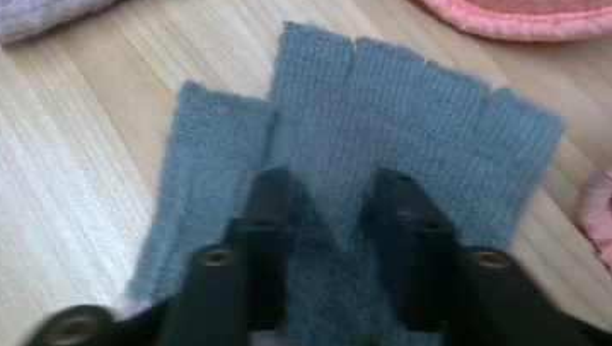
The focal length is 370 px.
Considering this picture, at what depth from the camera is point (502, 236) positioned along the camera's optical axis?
0.10m

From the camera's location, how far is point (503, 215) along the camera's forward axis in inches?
3.82

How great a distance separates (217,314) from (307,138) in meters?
0.06

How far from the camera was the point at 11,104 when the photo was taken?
12.2 centimetres

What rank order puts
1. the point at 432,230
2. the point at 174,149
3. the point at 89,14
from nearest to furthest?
the point at 432,230
the point at 174,149
the point at 89,14

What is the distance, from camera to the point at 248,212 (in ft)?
0.24

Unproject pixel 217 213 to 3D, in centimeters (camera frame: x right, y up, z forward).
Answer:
(-2.2, -1.0, 9.2)

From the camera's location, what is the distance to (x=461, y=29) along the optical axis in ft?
0.47

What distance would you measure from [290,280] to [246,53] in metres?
0.08

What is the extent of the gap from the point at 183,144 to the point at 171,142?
0.02 metres

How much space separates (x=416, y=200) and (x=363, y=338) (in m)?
0.04

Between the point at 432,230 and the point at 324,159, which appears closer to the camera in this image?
the point at 432,230

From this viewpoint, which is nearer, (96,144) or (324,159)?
(324,159)

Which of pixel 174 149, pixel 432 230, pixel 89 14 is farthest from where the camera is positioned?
pixel 89 14

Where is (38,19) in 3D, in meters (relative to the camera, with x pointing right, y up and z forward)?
(-0.088, 0.051, 0.120)

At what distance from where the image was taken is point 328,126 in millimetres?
100

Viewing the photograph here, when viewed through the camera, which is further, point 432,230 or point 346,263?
point 346,263

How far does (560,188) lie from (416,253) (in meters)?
0.09

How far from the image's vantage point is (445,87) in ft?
0.35

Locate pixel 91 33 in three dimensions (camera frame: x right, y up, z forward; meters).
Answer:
(-0.078, 0.051, 0.133)

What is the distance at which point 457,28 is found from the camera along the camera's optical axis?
14.3 cm

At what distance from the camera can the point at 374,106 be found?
10.4 centimetres
